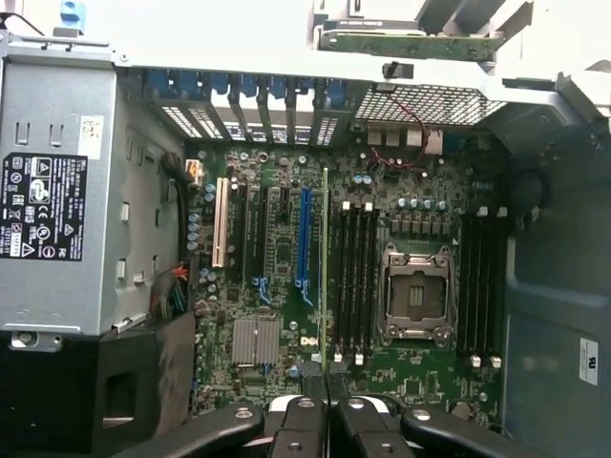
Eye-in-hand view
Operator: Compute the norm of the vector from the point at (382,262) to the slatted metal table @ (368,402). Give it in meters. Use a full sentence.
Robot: I'd need a view that shows the slatted metal table, and this one doesn't.
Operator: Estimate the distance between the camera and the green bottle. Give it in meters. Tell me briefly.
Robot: I can't spot any green bottle.
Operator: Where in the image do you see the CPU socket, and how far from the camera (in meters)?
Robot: (416,297), 0.375 m
